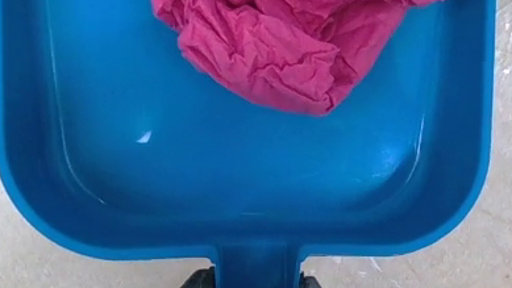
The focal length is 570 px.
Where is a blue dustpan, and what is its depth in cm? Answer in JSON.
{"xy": [155, 168], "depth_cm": 15.0}
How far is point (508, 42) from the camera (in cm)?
17.2
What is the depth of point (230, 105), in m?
0.151
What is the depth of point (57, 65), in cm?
14.6
